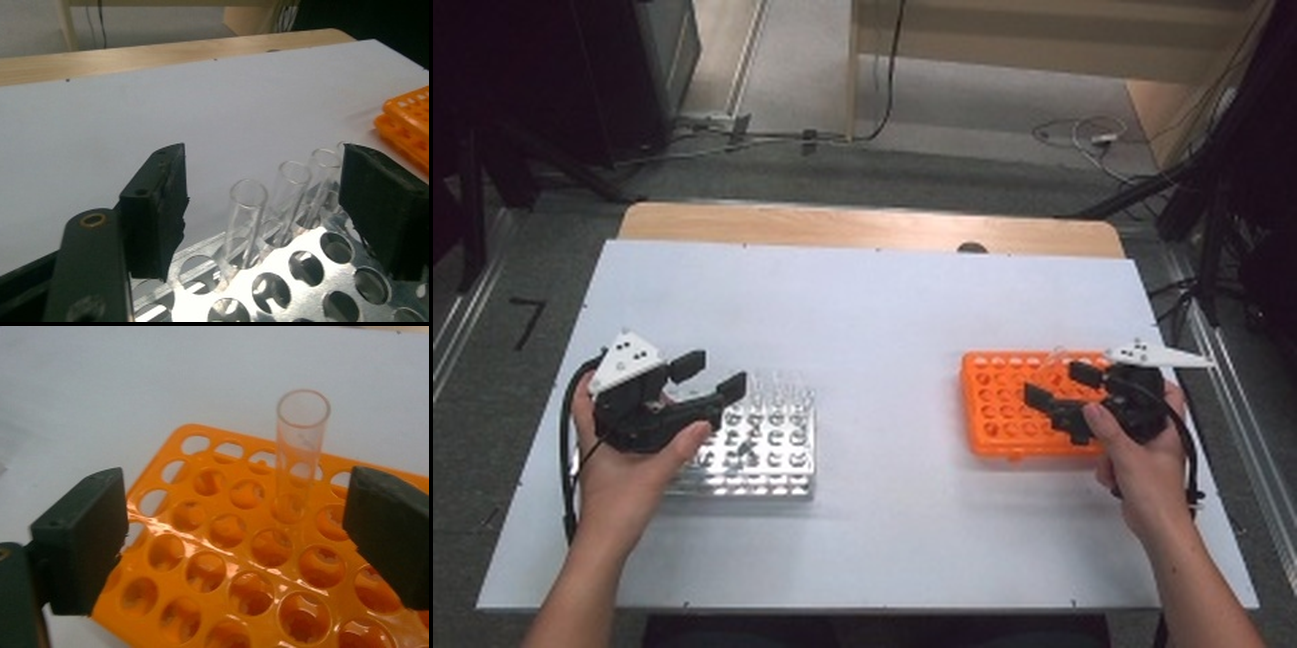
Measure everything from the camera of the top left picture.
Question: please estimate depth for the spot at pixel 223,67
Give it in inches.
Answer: 16.6 inches.

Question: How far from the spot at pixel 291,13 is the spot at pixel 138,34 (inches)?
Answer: 37.9 inches.

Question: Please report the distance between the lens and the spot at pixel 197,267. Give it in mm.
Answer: 136 millimetres.

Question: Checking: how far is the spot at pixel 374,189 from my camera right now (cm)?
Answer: 8.4 centimetres.

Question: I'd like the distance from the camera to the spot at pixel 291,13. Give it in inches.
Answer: 60.3 inches.

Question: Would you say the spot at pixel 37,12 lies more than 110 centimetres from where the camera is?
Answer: Yep.

